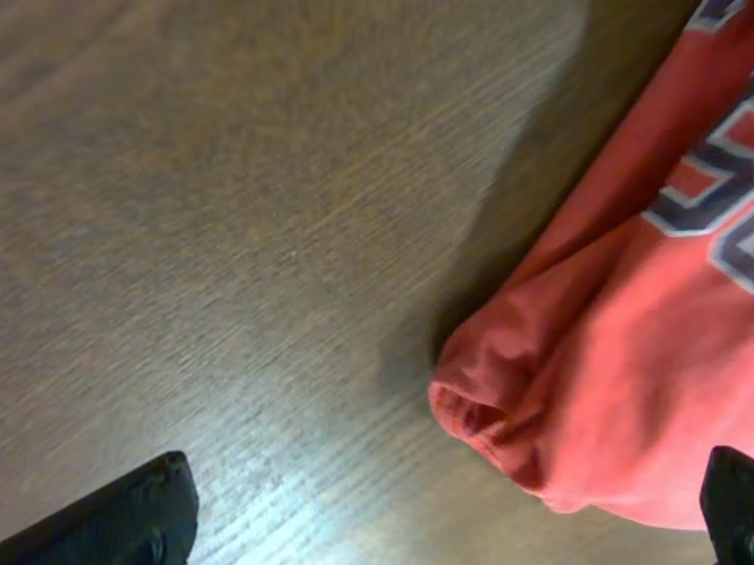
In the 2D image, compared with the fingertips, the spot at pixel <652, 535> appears lower.
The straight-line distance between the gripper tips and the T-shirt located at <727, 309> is 102mm.
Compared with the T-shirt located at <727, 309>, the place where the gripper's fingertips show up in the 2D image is lower.
